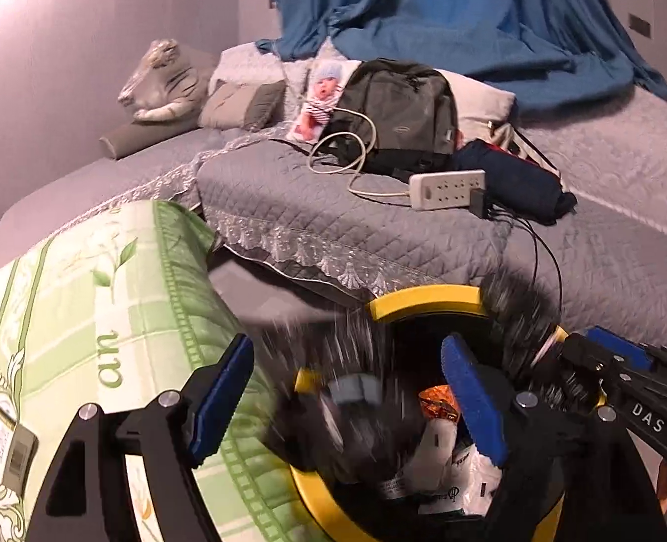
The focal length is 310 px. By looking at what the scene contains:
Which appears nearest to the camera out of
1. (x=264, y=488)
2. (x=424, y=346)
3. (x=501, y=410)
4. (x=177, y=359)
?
(x=501, y=410)

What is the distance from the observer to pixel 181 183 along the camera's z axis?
956 mm

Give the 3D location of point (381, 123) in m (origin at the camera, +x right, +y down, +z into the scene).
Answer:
(0.137, -0.433, 0.821)

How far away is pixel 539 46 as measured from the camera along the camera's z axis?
695 millimetres

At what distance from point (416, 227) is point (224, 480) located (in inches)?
21.79

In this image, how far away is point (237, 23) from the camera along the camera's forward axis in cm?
162.9

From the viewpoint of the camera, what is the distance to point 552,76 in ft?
2.247

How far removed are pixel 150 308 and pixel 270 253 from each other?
0.641 m

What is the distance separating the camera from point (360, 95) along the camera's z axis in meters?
0.877

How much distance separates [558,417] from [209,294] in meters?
0.353

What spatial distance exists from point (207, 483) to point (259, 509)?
0.034 meters

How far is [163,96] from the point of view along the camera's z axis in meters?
1.338

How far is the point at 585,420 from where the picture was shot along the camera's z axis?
0.195 ft

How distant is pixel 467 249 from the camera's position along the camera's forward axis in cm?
54.8

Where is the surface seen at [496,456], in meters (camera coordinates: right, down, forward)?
(0.042, 0.050, 0.062)

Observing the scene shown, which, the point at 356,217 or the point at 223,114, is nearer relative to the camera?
the point at 356,217

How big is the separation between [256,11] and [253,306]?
6.460ft

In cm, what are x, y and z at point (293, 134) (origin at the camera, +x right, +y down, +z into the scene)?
(-15.8, -52.4, 109.6)

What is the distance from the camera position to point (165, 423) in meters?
0.064

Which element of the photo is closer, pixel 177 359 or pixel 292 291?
pixel 177 359

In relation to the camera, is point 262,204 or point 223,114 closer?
point 262,204

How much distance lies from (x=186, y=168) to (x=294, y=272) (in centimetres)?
57.1

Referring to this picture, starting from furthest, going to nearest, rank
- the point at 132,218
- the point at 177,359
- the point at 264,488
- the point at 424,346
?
the point at 132,218 > the point at 424,346 > the point at 177,359 > the point at 264,488
